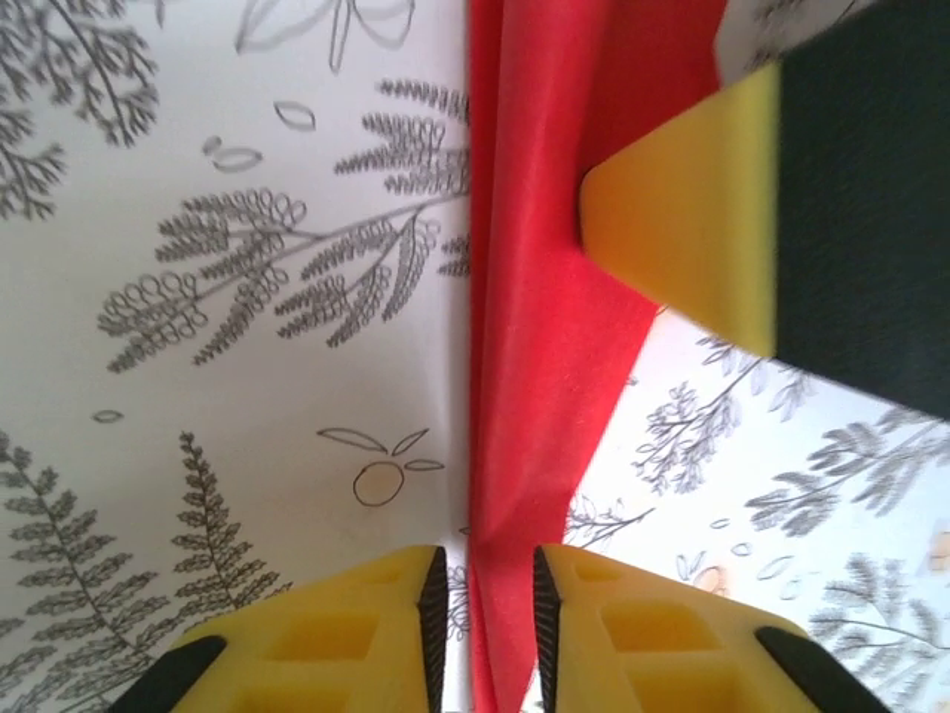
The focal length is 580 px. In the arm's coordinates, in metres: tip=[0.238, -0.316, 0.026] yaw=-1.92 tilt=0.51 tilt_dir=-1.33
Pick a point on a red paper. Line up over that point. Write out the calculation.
Red paper: pixel (575, 77)
Going straight down, the gripper lands at: (460, 535)
Offset right in the picture ~ 0.019 m
Offset up in the picture ~ 0.078 m
Picture right, in the arm's axes = (cos(yaw), sin(yaw)) = (cos(-1.92), sin(-1.92)) = (-0.342, -0.940)
Picture up, in the arm's axes = (-sin(yaw), cos(yaw)) = (0.940, -0.342)
Move = offset right * picture right + offset up * picture up = 0.019 * (-0.342, -0.940) + 0.078 * (0.940, -0.342) = (0.067, -0.045) m
Target = tip + move = (0.238, -0.316) + (0.067, -0.045) = (0.305, -0.361) m
Distance to move = sqrt(0.067**2 + (-0.045)**2) = 0.081 m
Lined up already (within 0.02 m)? 0.081 >= 0.02, so no
